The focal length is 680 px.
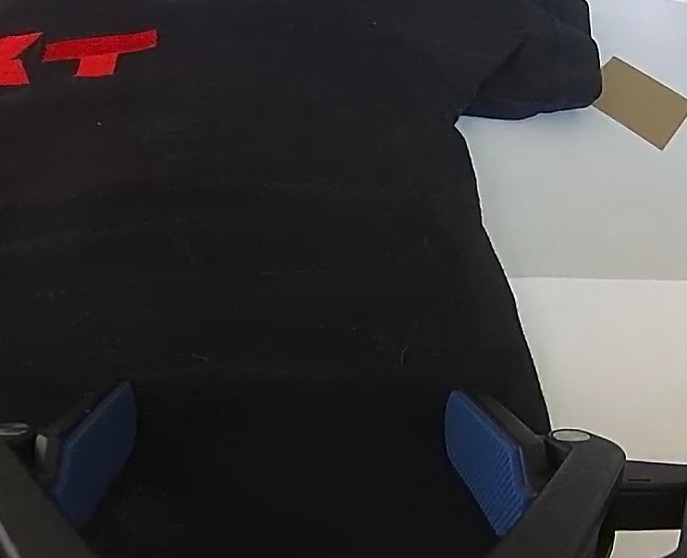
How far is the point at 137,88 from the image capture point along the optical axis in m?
0.226

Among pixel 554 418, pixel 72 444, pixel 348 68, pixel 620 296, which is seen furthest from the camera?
pixel 348 68

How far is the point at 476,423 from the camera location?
119mm

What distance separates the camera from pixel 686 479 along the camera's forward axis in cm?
8.6

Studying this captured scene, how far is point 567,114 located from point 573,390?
4.74 inches

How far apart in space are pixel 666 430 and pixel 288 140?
0.464 ft

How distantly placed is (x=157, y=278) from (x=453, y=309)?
3.06 inches

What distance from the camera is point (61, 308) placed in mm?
167

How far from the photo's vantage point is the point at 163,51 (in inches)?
9.47

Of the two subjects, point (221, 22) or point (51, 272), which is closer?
point (51, 272)

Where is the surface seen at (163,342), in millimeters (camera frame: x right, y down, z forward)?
(-44, 16, 164)

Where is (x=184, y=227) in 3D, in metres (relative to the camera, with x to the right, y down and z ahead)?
(-0.044, -0.014, 0.188)

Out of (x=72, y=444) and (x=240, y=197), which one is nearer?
(x=72, y=444)

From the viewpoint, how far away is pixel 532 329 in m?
0.186

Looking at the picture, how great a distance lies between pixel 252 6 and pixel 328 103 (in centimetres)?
7.0

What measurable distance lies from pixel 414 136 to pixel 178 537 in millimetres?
143

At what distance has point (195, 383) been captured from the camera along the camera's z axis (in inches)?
6.21

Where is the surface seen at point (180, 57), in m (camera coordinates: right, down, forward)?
(-0.059, -0.081, 0.239)

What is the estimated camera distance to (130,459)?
0.475 feet

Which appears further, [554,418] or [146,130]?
[146,130]

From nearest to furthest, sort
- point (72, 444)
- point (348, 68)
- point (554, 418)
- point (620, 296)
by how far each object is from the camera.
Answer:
point (72, 444), point (554, 418), point (620, 296), point (348, 68)

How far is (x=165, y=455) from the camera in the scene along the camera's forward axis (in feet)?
0.480

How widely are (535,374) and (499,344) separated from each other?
0.042 ft
